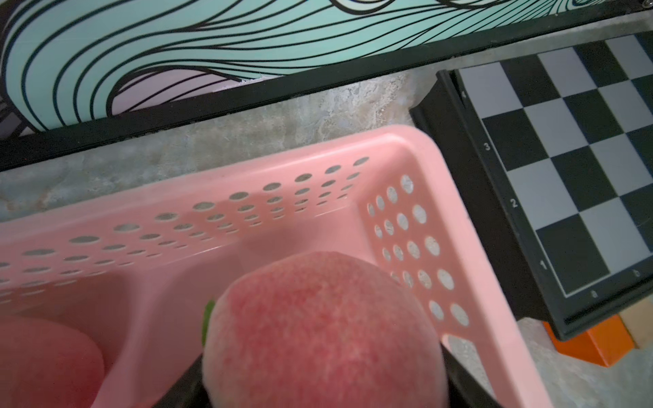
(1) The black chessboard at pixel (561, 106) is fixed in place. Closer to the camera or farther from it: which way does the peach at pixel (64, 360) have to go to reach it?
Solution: farther
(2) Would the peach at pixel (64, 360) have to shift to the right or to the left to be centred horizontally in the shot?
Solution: right
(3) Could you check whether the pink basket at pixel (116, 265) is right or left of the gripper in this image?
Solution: left
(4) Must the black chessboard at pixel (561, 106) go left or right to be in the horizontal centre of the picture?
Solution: left
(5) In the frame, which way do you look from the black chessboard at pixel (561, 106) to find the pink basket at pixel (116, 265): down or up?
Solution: down
